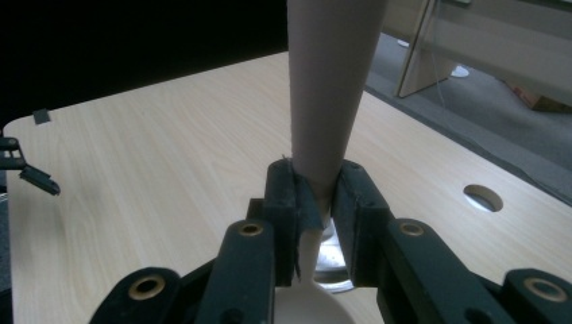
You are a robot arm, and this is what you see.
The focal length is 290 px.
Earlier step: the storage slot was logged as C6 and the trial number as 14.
Report the point-to-point distance between the spot located at (331, 87) and the spot at (452, 204). Give it in metres. Answer in JSON. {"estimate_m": 0.393}
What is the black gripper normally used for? Grasping and holding objects
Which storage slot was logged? Slot C6
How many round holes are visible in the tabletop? There is one round hole in the tabletop.
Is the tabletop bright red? No, the tabletop is a light wood colour.
For the spot at (479, 97) and the spot located at (331, 87), whose distance to the camera is larger? Answer in JSON. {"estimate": "spot at (479, 97)"}
Guess how far the spot at (542, 127) is from the lens. Give it in metres. Answer in JSON. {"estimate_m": 1.794}
